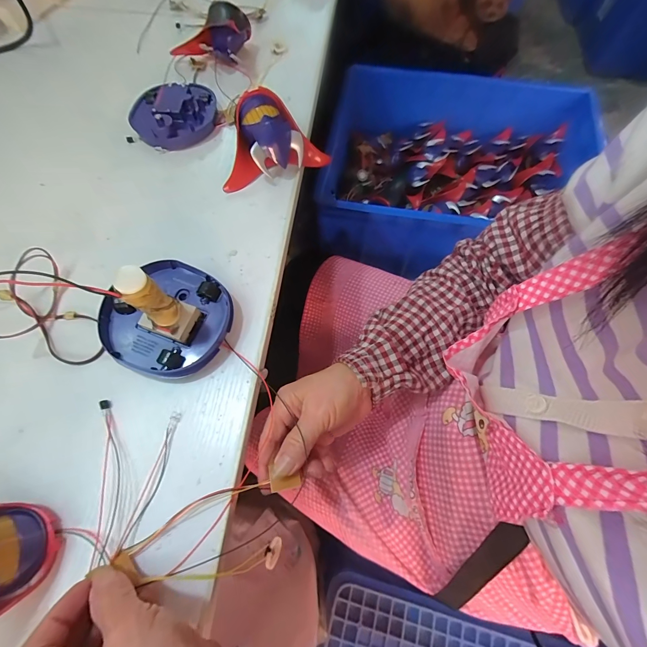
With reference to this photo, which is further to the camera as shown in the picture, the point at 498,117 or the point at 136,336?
the point at 498,117

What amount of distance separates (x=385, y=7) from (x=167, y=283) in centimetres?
81.1

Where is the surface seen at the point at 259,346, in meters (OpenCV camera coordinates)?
(-0.061, 0.022, 0.309)

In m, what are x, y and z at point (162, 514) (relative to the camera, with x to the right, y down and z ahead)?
(-0.125, 0.148, 0.248)

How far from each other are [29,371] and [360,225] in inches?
20.04

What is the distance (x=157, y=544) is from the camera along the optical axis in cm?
24.4

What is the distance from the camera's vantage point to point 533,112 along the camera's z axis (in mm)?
726

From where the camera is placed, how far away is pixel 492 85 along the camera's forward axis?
2.214 feet

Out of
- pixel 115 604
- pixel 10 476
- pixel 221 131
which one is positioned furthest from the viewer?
pixel 221 131

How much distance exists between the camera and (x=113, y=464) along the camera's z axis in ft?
0.87

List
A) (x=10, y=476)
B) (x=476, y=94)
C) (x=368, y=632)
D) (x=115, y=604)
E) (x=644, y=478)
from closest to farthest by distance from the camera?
1. (x=644, y=478)
2. (x=115, y=604)
3. (x=10, y=476)
4. (x=368, y=632)
5. (x=476, y=94)

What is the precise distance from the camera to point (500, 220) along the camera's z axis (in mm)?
327

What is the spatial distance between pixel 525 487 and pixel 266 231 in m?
0.32

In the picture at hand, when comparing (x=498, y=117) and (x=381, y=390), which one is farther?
(x=498, y=117)

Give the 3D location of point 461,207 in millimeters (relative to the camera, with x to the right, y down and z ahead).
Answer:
(290, -245, 674)

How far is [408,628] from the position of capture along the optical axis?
1.667ft

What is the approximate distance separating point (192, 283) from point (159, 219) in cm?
11.9

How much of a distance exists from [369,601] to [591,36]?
7.743ft

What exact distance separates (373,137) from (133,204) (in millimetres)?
623

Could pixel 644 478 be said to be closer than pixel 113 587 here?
Yes

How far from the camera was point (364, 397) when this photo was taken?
0.29 meters

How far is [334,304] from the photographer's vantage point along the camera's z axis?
1.748 feet

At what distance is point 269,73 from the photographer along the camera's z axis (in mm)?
476
